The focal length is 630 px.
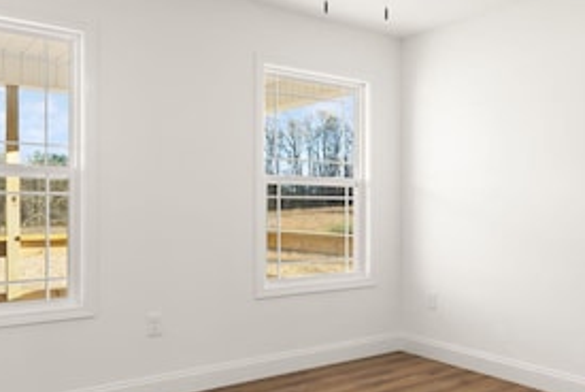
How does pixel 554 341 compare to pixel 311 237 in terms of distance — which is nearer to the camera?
pixel 554 341

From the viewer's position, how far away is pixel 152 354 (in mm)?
4050

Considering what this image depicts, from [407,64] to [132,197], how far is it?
2.38 m

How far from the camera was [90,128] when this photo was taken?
3894 millimetres

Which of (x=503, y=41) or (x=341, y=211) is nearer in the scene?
(x=503, y=41)

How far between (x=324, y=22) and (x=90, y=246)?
2255mm

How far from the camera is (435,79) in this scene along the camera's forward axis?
188 inches

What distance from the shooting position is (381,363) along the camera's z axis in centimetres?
465

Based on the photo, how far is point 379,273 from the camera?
4.96 metres

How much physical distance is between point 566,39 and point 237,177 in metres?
2.33

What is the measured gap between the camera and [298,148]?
4.76 metres

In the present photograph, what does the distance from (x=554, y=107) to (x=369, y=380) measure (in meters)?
2.19

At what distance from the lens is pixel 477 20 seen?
439cm

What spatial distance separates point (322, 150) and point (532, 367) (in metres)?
2.22

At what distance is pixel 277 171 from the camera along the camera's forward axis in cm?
465

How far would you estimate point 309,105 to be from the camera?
483 cm

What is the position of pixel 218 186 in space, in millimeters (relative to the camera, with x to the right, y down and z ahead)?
(-452, -58, 4296)

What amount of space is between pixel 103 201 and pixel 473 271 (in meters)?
2.47

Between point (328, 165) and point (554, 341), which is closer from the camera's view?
point (554, 341)

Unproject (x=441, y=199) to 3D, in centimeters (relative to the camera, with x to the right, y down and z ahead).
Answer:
(115, 2, 469)

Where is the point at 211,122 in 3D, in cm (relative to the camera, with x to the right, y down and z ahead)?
(-49, -47, 428)
